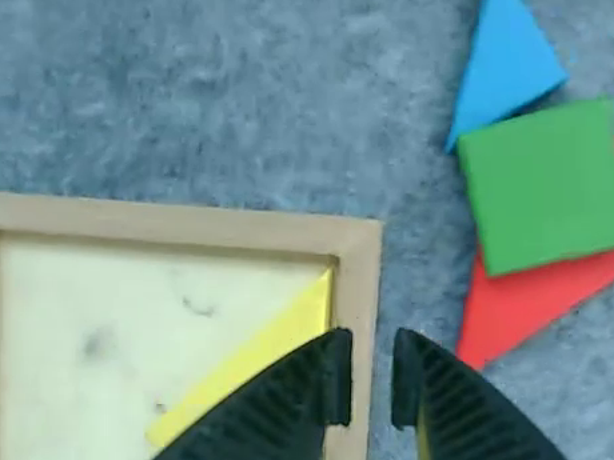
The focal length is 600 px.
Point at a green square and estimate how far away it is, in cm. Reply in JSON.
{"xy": [542, 170], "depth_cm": 13.8}
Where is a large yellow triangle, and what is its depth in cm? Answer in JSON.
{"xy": [304, 320], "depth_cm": 16.0}
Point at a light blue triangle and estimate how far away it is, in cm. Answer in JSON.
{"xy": [513, 67], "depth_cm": 14.7}
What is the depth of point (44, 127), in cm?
17.2
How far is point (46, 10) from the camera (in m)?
0.17
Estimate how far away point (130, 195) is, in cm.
17.1
